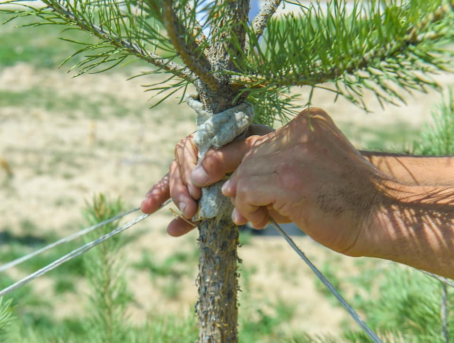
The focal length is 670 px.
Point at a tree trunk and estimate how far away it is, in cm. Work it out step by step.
Location: (218, 281)
Edge pixels: (216, 221), (217, 341)
Size in the image = sqrt((217 - 216)^2 + (341 - 221)^2) = 120 px
True size: about 10.0 cm
Distance from the camera = focal length * true size / size in the image = 670 * 10.0 / 120 = 55.8 cm
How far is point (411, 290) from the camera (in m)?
0.743
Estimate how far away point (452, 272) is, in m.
0.509
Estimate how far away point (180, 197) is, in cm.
57.5
